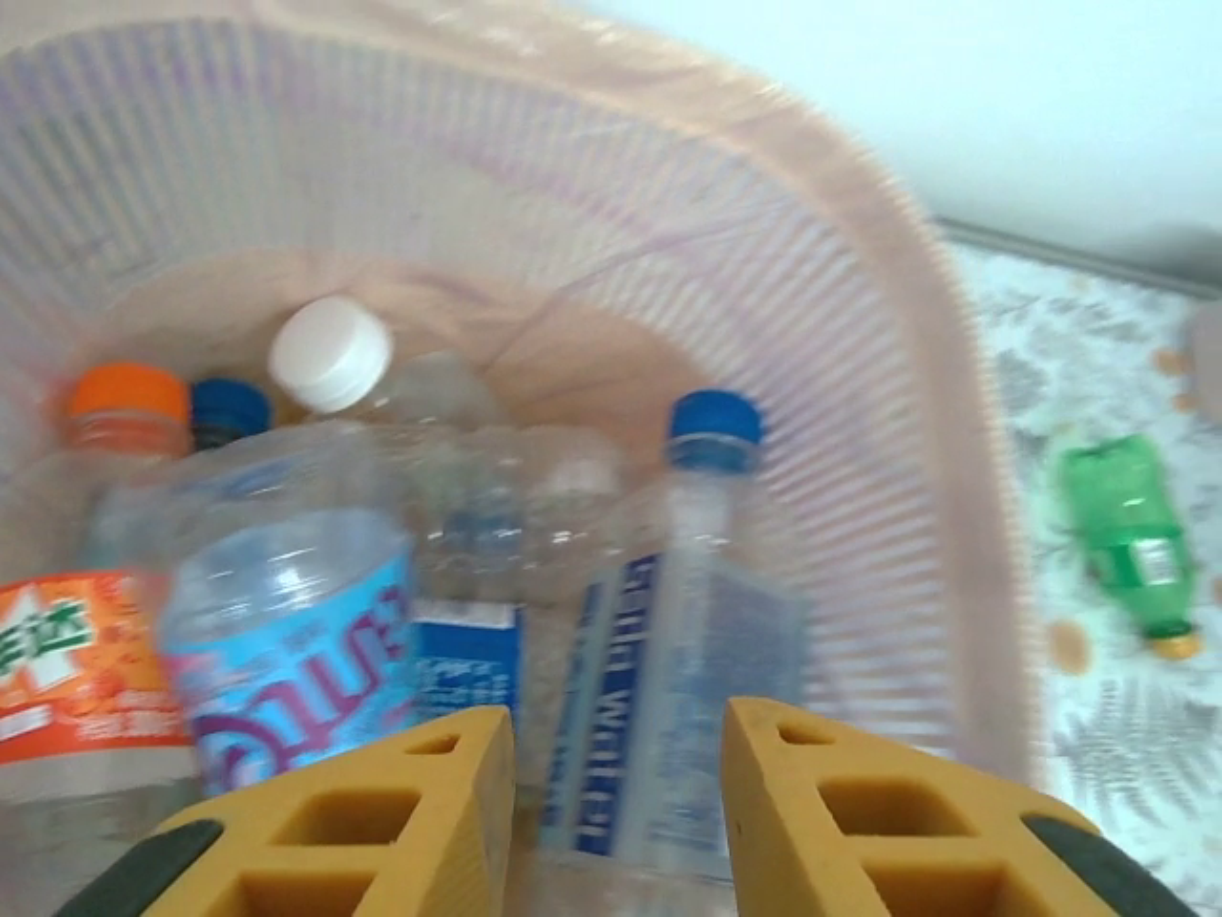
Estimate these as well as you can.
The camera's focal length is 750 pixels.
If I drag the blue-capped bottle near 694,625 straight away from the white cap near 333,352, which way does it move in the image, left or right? right
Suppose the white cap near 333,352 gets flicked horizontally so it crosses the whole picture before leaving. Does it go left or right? right
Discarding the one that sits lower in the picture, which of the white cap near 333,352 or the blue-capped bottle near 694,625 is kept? the white cap
